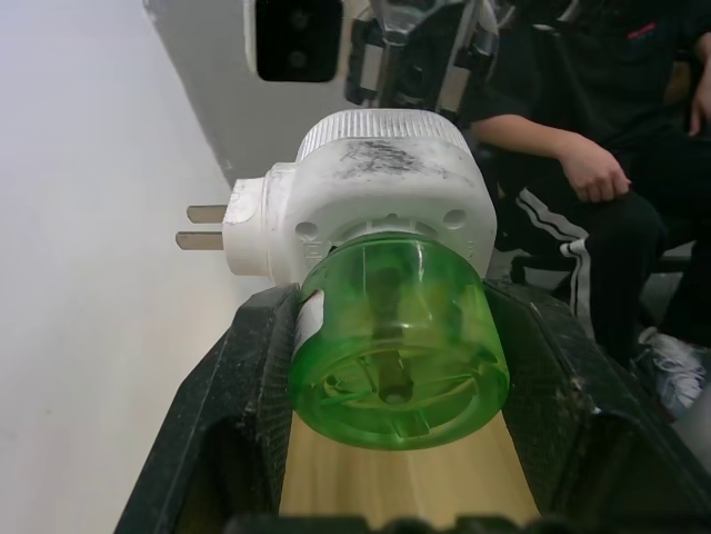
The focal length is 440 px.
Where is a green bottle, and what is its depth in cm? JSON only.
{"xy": [398, 367], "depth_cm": 7.5}
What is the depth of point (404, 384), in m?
0.079
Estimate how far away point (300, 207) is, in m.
0.098
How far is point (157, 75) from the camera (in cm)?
62.2
